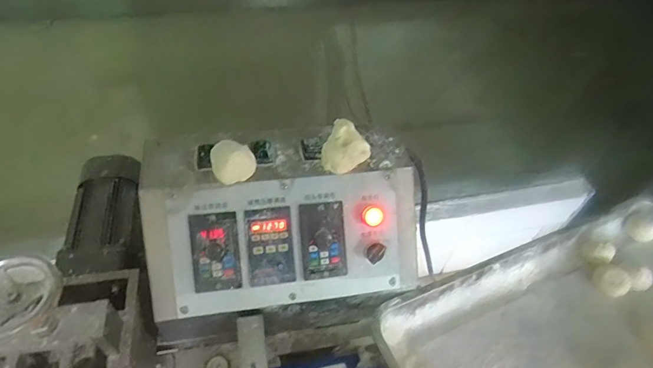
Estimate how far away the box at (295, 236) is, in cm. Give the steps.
Edges: (142, 233), (414, 204)
Actual span ≈ 36.7 cm
Span in the image = √((414 − 142)² + (233 − 204)²) = 274 px
Focal length ≈ 420 px
Distance = focal length × actual span / span in the image = 420 × 36.7 / 274 = 56.3 cm
